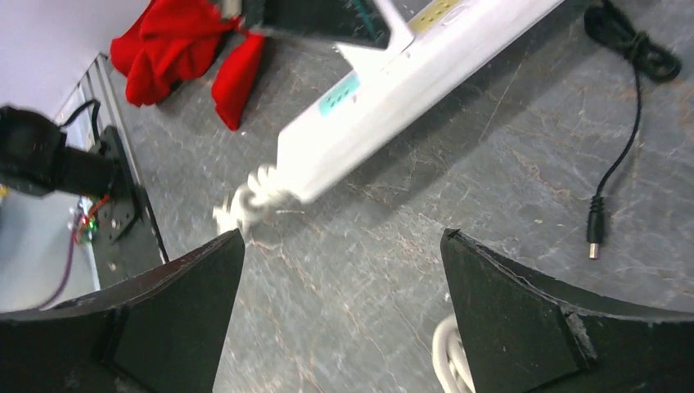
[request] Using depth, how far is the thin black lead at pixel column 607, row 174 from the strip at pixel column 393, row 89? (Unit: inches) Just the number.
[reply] 5.0
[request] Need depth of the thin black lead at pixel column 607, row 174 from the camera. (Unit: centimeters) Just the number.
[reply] 19.4
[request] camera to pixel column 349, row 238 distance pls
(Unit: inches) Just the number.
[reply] 11.2
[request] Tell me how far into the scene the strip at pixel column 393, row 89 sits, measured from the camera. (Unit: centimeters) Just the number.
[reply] 20.6
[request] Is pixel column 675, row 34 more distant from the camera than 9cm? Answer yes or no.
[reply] Yes
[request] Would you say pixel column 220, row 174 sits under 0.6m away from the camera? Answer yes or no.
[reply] Yes
